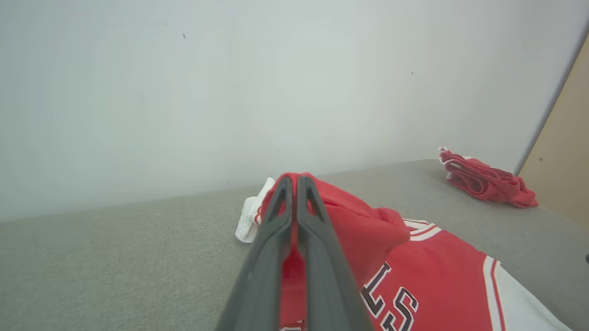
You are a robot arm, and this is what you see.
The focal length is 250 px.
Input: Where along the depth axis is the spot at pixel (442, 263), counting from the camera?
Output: It's about 290mm away.
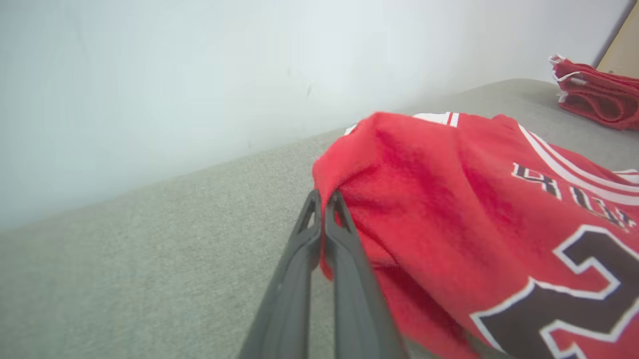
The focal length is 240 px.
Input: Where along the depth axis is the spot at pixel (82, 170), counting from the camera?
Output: It's about 321mm away.
